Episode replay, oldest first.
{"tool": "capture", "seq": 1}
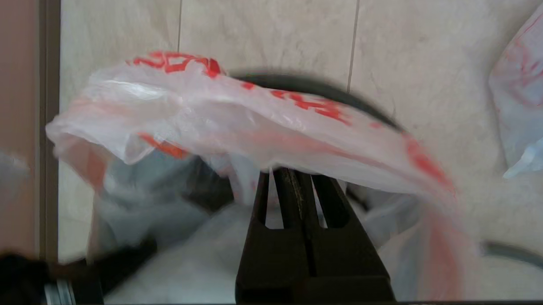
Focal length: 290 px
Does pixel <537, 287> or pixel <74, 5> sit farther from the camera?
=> pixel <74, 5>
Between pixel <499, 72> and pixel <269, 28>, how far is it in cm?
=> 30.6 cm
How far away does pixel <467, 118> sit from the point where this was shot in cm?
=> 37.0 cm
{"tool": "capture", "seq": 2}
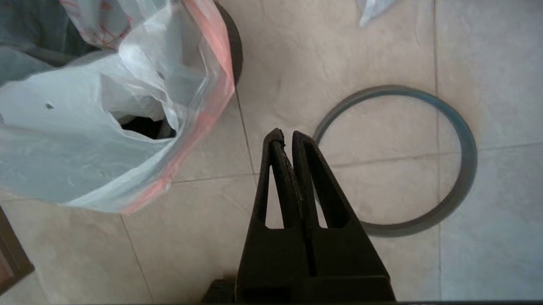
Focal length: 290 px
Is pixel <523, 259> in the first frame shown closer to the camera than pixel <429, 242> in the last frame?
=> yes
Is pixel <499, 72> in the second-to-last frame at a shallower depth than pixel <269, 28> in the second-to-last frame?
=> yes
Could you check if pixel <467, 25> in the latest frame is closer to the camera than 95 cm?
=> yes
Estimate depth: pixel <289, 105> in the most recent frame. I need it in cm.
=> 45.8 cm
